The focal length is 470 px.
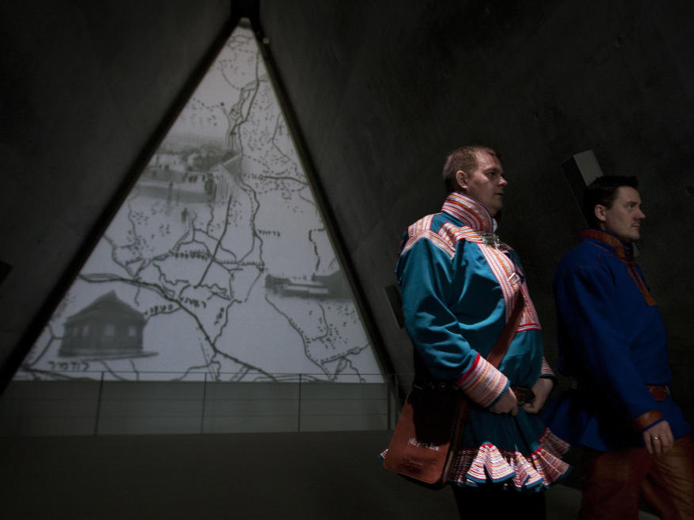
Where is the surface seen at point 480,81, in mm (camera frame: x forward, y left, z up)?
(2073, -585, 782)

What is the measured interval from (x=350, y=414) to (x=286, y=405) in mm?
648

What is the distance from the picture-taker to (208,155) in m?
4.89

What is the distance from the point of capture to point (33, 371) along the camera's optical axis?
159 inches

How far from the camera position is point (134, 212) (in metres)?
4.56

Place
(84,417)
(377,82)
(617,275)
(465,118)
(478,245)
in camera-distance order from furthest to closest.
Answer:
1. (84,417)
2. (377,82)
3. (465,118)
4. (617,275)
5. (478,245)

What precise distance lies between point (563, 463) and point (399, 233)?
9.28 ft

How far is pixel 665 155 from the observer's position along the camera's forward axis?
1.43m

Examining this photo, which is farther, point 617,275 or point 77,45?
point 77,45

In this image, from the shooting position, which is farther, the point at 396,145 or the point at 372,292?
the point at 372,292

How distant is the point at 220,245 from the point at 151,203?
762mm

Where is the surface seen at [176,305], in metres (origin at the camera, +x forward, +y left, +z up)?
(4.44, 1.60, -0.43)

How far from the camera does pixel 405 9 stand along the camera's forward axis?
238cm

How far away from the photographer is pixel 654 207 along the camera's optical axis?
1539 mm

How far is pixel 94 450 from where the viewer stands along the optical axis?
10.7ft

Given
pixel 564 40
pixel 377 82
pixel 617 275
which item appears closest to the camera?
pixel 617 275

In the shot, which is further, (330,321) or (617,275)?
(330,321)

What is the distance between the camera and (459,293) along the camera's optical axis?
957mm

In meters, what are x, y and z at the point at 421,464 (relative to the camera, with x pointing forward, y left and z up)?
(0.85, -0.13, -0.37)

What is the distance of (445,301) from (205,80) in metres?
4.96

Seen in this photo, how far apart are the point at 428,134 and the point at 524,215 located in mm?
806

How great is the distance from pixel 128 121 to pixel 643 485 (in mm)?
4186

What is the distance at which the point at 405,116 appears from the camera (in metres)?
2.80
